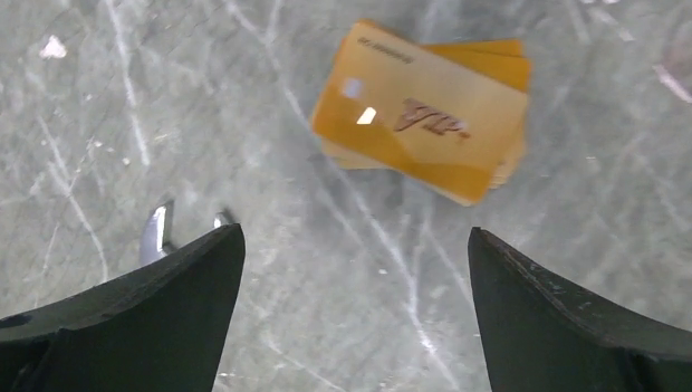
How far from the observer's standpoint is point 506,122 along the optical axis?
21.4 cm

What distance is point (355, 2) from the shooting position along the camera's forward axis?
215mm

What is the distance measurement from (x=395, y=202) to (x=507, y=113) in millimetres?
66

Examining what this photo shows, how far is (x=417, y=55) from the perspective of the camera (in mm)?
212

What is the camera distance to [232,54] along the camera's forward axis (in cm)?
22.6

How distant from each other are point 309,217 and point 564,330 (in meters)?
0.17

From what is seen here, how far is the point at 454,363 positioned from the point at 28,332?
210 millimetres

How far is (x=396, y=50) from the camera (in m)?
0.21

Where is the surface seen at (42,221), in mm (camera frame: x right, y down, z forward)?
(-154, 13, 253)

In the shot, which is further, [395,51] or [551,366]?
[395,51]

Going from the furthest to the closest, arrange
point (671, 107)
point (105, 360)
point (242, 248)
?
point (671, 107)
point (242, 248)
point (105, 360)

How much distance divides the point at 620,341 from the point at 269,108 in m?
0.19

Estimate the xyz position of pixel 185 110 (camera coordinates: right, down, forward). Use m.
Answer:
(-0.076, -0.041, 0.233)

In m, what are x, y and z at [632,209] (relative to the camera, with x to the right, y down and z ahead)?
(0.136, 0.006, 0.220)

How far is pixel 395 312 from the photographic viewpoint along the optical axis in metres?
0.24

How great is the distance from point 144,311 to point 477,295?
8.9 centimetres

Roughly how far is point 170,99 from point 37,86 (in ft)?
0.22

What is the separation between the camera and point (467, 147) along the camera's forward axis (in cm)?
21.8

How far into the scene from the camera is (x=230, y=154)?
23.5cm

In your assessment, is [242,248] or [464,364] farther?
[464,364]

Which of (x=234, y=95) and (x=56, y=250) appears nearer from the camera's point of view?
(x=234, y=95)

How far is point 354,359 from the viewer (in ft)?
0.82

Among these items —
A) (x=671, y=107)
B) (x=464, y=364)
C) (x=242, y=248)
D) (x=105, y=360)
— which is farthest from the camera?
(x=464, y=364)
